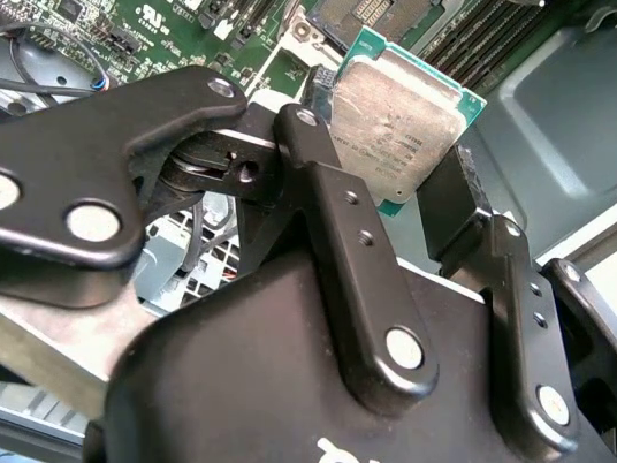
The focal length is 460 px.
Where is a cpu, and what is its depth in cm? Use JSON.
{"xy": [393, 127], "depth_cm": 14.8}
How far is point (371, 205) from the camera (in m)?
0.093
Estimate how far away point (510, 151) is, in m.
0.248
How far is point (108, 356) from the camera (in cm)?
6.0
